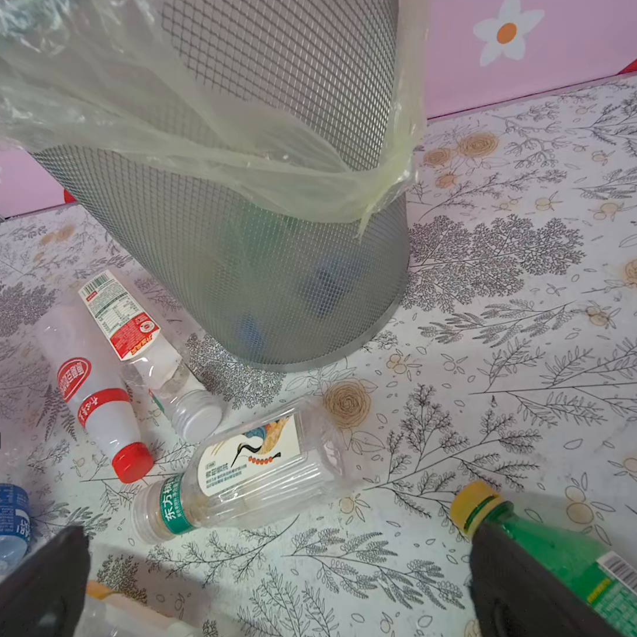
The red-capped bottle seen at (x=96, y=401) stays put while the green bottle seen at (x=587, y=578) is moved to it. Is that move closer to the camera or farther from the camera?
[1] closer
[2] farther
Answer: 2
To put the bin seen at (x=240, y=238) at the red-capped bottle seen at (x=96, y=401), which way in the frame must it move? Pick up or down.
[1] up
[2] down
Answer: 2
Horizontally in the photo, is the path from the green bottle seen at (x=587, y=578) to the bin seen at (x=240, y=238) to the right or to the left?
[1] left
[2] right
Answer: 1
